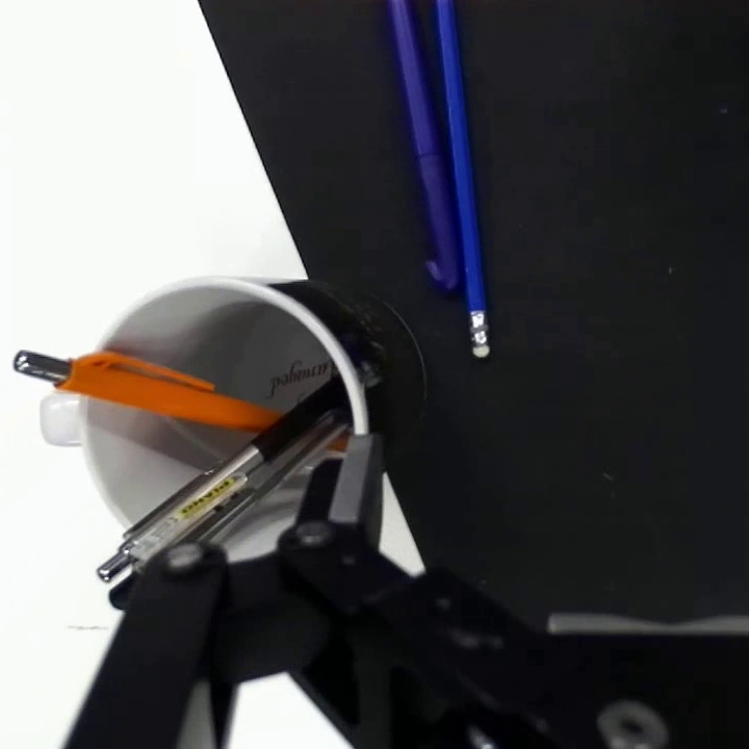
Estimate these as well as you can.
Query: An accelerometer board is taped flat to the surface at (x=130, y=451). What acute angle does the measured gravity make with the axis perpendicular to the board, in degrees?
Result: 79
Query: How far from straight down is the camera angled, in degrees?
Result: 14
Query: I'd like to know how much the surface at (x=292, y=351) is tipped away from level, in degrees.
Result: 2
